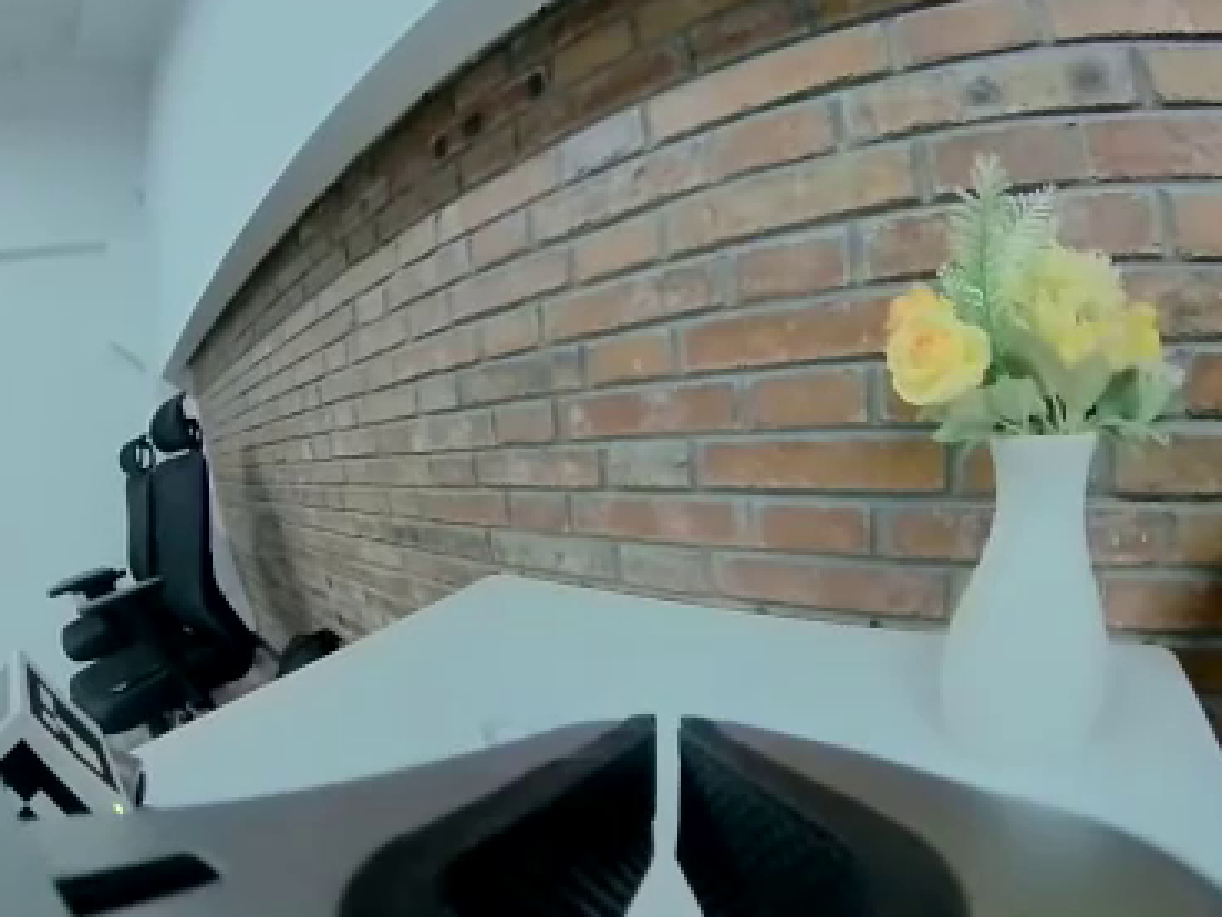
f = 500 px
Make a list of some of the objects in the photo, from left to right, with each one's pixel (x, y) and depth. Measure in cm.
white vase: [1024, 646]; 24.2 cm
yellow flower bouquet: [1024, 330]; 20.0 cm

